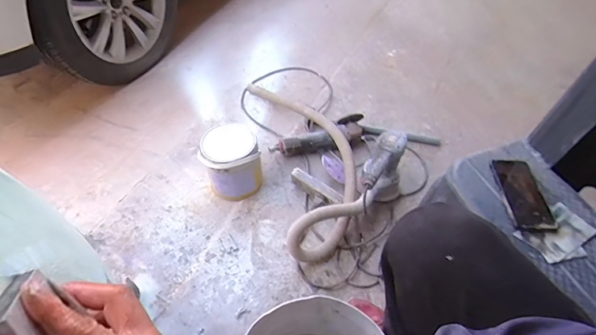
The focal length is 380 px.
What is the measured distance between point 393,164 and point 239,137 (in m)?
0.436

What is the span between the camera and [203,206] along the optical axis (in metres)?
1.123

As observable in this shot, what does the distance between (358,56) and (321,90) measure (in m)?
0.298

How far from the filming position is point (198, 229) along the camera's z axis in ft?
3.507

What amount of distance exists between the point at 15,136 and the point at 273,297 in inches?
54.02

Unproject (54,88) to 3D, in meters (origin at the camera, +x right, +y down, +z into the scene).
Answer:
(-1.153, -0.376, 1.807)

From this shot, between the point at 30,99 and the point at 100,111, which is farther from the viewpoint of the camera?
the point at 30,99

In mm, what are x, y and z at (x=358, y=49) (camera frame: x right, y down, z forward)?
(266, -516, 1695)

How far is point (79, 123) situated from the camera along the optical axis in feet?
5.029

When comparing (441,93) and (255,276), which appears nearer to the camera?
(255,276)

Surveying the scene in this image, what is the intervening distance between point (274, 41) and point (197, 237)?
1092 millimetres

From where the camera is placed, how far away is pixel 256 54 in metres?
1.694

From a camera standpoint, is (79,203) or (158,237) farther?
(79,203)

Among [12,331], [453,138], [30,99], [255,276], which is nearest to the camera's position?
[12,331]

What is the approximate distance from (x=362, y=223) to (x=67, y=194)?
91.7 centimetres

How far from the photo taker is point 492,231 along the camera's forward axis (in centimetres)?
42.2

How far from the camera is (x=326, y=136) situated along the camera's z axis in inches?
47.51

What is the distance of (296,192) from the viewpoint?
3.748 ft

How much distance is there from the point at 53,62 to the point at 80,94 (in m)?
0.307

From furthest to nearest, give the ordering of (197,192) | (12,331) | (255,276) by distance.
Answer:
(197,192) > (255,276) > (12,331)

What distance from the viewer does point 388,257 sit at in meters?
0.476

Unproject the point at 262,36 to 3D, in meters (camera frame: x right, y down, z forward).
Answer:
(-0.166, -0.619, 1.815)

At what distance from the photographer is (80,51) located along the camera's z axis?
1.454 m
